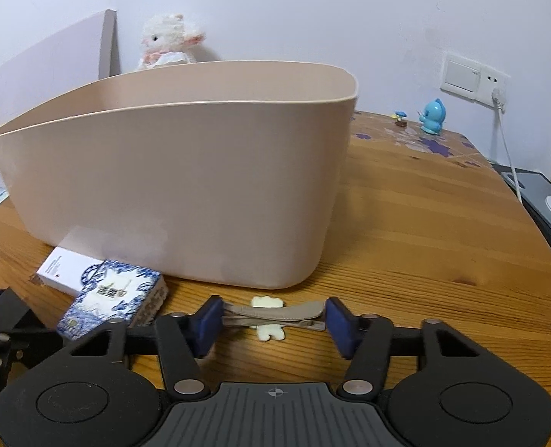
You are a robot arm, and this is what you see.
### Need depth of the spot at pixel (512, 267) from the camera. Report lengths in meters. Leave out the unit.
0.194

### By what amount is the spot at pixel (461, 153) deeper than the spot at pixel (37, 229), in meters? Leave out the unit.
0.232

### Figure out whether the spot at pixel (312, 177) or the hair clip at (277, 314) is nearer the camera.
spot at pixel (312, 177)

